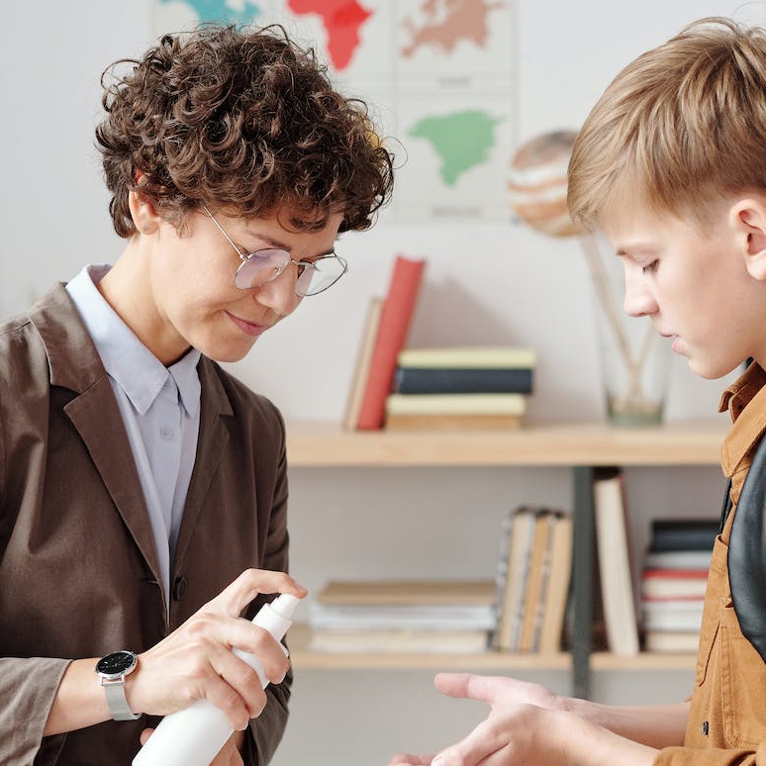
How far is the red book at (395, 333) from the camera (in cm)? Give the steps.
Endpoints: (411, 258), (365, 431)
Physical size ≈ 30.1 cm
Size in pixels = √((411 − 365)² + (431 − 258)²) = 179 px
Focal length ≈ 1540 px
Depth = focal length × physical size / size in pixels = 1540 × 30.1 / 179 = 259.0 cm
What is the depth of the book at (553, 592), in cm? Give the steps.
Endpoints: (564, 514), (546, 653)
Physical size ≈ 23.6 cm
Size in pixels = √((564 − 546)² + (653 − 514)²) = 140 px
Depth = focal length × physical size / size in pixels = 1540 × 23.6 / 140 = 259.6 cm
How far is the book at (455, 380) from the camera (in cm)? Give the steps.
Endpoints: (396, 380), (533, 382)
Physical size ≈ 23.1 cm
Size in pixels = √((533 − 396)² + (382 − 380)²) = 137 px
Depth = focal length × physical size / size in pixels = 1540 × 23.1 / 137 = 259.7 cm
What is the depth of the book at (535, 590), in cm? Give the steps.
Endpoints: (545, 511), (524, 652)
Physical size ≈ 24.1 cm
Size in pixels = √((545 − 524)² + (652 − 511)²) = 143 px
Depth = focal length × physical size / size in pixels = 1540 × 24.1 / 143 = 259.5 cm
